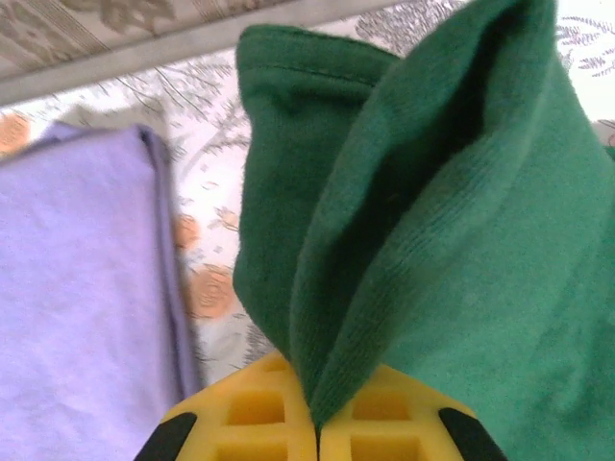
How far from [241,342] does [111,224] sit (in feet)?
0.319

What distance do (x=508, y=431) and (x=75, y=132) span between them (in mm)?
281

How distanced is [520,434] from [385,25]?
0.223 m

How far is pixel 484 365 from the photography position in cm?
15.2

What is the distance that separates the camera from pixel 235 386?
7.2cm

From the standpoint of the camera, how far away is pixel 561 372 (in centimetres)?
17.0

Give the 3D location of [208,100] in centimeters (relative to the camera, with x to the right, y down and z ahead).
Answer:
(-6.2, -7.9, 22.5)

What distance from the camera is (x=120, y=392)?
7.78 inches

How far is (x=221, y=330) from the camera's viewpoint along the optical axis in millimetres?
208

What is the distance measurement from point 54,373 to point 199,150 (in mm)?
148

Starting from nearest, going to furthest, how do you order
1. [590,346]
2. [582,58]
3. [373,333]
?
[373,333], [590,346], [582,58]

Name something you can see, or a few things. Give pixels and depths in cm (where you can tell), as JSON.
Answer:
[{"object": "lilac t-shirt", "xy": [77, 288], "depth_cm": 20.7}, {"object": "dark green t-shirt", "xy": [461, 240]}]

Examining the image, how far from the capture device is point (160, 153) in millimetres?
215

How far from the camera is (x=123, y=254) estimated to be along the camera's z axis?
204mm

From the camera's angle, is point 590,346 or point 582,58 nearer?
point 590,346

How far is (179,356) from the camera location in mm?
199

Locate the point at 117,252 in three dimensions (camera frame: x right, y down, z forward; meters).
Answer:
(-0.106, 0.012, 0.205)

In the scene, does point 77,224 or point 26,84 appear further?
point 26,84
